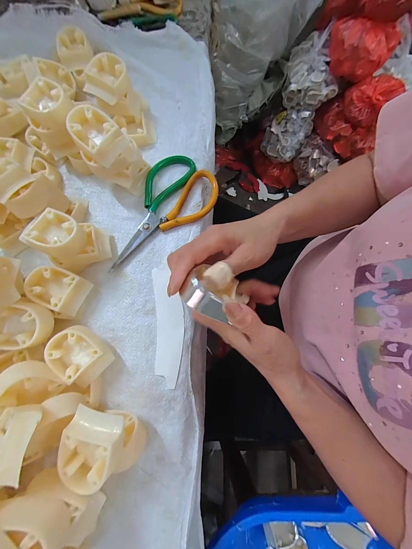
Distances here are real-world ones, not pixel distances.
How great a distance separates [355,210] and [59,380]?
0.40 meters

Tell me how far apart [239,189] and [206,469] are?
4.032 ft

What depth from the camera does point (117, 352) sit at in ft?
0.87

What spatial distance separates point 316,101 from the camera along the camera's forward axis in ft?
2.82

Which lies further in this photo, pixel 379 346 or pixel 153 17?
pixel 153 17

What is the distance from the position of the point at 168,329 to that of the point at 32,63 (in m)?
0.43

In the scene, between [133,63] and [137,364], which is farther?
[133,63]

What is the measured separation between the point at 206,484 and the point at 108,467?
2.906 ft

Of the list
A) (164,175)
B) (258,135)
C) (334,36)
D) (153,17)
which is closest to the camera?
(164,175)

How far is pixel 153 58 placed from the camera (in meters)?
0.36

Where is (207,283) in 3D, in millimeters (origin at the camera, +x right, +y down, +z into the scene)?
(1, 8, 181)

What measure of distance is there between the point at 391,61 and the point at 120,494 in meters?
1.43

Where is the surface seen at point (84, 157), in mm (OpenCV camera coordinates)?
(-149, -144, 265)

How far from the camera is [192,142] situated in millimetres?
337

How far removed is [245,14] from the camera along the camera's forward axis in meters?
0.69

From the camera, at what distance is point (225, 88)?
809 millimetres

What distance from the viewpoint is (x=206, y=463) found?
2.656 ft

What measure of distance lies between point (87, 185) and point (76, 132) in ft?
0.27

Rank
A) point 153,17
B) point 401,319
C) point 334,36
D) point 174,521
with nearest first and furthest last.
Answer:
point 401,319
point 174,521
point 153,17
point 334,36

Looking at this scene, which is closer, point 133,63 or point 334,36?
point 133,63

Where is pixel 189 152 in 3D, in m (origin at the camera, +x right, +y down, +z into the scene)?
(-0.026, -0.187, 0.331)

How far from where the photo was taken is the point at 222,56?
0.76 m

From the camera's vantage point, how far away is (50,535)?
0.512 ft
